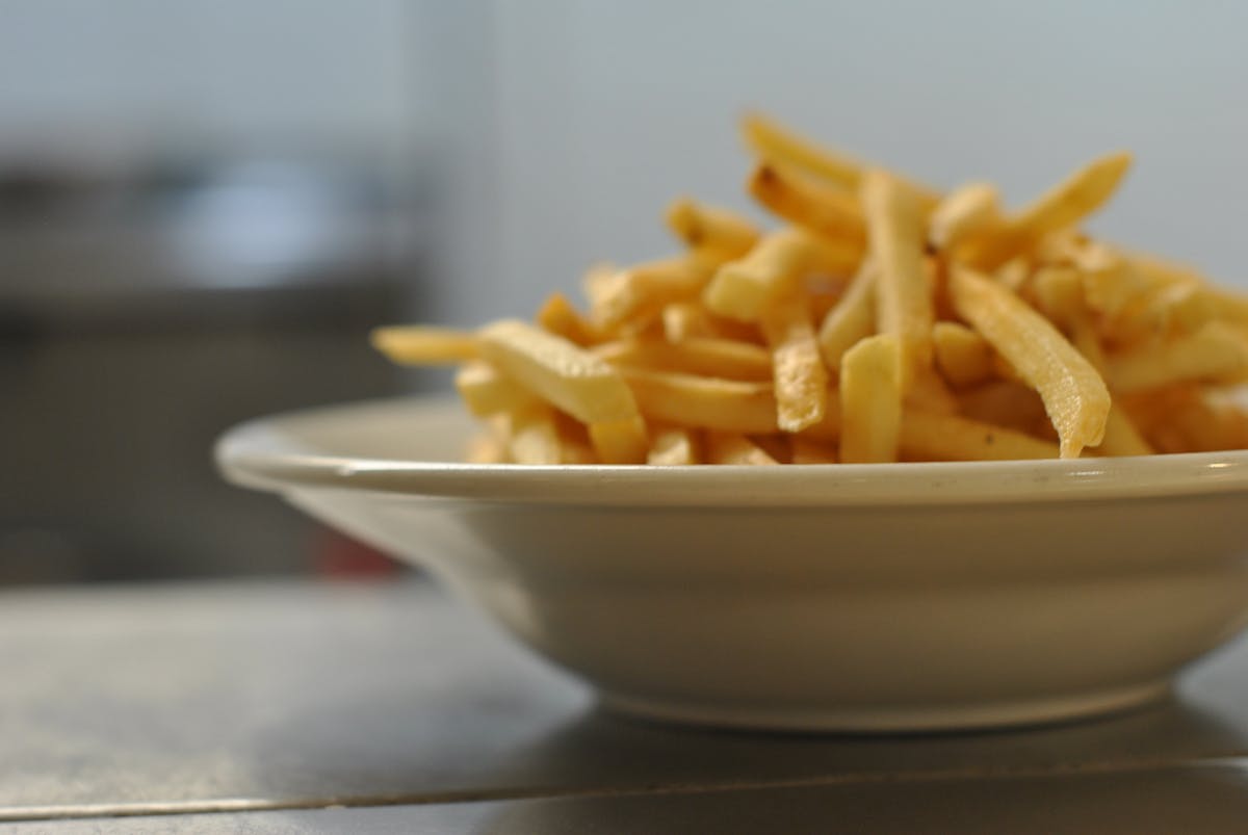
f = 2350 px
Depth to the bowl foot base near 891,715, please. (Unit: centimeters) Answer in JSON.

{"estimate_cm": 47.4}

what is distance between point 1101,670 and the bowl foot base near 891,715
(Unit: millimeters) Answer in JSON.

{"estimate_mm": 43}

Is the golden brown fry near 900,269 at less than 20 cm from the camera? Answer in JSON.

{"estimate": false}

